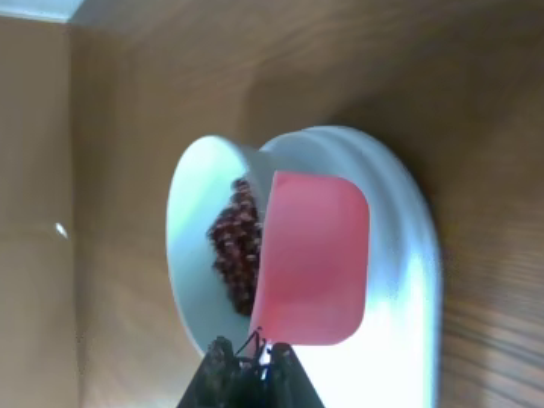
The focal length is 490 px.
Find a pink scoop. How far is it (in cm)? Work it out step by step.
Position in the image: (311, 293)
Endpoints: (304, 345), (323, 176)
Apparent size = √((323 − 304)² + (345 − 176)²) = 170 px
True size ≈ 3.9 cm
Distance from the camera = focal length × true size / apparent size = 490 × 3.9 / 170 = 11.2 cm
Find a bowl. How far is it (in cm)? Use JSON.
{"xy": [193, 279], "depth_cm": 30.6}
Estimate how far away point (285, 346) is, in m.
0.088
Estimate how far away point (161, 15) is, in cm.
55.2
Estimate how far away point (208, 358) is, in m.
0.083
